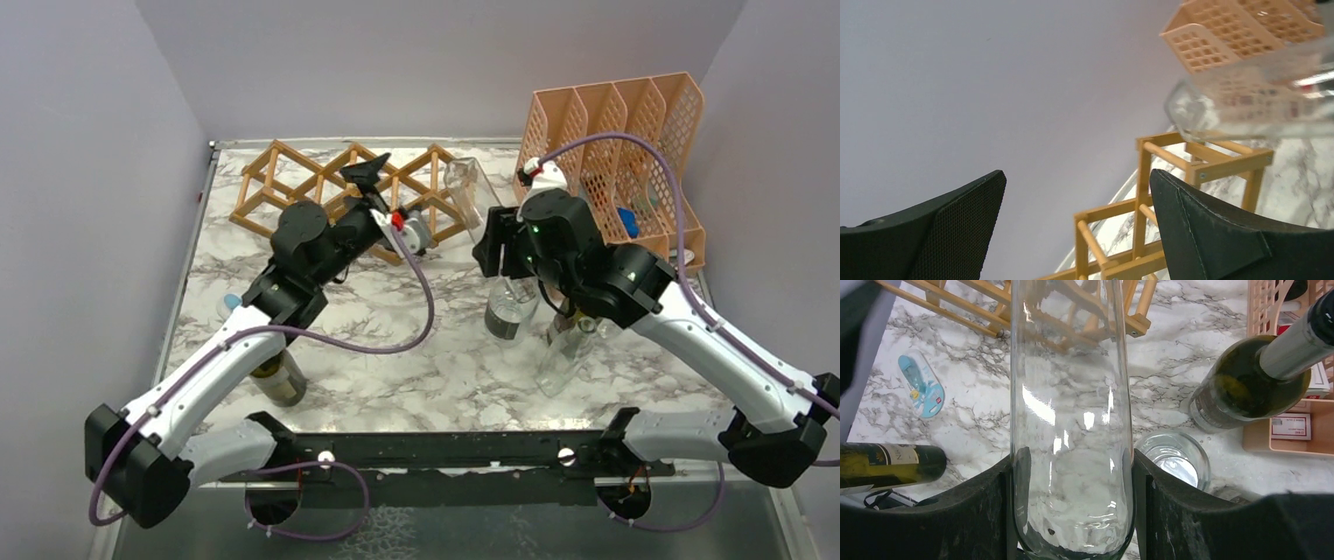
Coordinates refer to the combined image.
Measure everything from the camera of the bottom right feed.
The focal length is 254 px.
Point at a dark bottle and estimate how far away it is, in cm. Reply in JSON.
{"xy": [889, 464], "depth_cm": 38.9}
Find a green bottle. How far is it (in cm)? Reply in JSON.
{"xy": [1242, 391], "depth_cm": 20.9}
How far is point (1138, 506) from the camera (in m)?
0.109
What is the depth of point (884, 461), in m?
0.382
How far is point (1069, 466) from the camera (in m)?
0.116
